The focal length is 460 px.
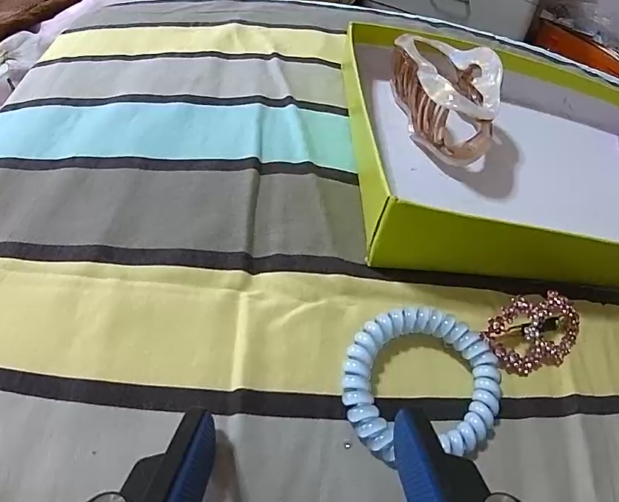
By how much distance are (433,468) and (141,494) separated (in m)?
0.061

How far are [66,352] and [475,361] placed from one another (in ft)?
0.444

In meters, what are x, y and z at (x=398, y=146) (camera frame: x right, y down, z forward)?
(0.042, -0.050, 0.211)

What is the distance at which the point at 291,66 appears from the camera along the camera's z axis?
25.2 centimetres

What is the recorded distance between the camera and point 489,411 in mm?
129

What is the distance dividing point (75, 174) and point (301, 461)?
15.0cm

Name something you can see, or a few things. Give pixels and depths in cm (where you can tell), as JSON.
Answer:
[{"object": "striped cloth", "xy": [160, 206], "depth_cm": 17.2}, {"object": "blue coil hair tie", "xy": [420, 375]}, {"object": "rhinestone clip", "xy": [531, 335], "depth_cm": 14.8}]

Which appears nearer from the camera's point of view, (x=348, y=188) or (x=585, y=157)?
(x=348, y=188)

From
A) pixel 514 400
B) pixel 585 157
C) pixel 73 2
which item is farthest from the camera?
pixel 73 2

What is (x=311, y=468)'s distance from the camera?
118mm

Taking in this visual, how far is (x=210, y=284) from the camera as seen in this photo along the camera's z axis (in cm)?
15.3

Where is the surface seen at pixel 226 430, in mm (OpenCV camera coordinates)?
(-24, 51, 122)

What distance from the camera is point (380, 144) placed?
0.691ft

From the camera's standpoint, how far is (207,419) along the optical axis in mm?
112

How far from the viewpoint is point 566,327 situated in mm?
161

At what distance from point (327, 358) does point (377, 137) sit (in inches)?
4.66

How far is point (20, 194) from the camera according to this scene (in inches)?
6.65

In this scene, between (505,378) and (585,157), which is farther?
(585,157)
